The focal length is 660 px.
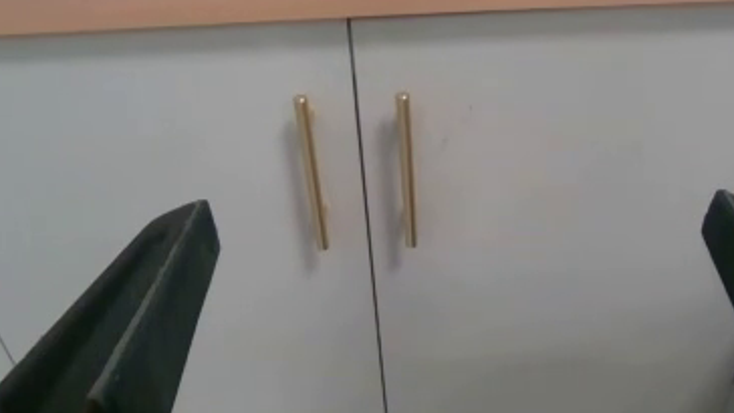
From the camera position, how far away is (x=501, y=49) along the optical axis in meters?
0.46

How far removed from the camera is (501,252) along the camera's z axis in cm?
55.9

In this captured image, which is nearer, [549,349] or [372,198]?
[372,198]

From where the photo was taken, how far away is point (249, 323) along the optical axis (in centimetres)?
60.8

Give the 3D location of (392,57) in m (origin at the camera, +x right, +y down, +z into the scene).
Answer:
(0.018, -0.103, 0.466)

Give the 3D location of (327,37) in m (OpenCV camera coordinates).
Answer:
(-0.026, -0.115, 0.461)

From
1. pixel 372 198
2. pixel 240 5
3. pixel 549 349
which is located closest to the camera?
pixel 240 5

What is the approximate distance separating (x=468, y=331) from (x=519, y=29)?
0.935ft

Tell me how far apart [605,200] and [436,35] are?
19.7cm

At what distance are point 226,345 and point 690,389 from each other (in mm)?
471

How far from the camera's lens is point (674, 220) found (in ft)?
1.76

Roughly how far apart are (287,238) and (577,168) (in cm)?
24.2

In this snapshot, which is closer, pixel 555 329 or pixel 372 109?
pixel 372 109

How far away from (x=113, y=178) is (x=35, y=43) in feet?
0.36

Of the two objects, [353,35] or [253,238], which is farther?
[253,238]

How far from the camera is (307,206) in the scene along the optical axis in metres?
0.54

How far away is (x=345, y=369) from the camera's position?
0.64 meters

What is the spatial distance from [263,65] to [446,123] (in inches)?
5.41

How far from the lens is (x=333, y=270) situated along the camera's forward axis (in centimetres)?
57.2

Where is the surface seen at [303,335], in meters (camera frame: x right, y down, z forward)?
(-0.058, 0.120, 0.615)

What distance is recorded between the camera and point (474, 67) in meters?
0.47

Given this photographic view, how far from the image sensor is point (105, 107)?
496 mm

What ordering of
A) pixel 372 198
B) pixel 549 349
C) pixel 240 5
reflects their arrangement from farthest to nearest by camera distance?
pixel 549 349 → pixel 372 198 → pixel 240 5
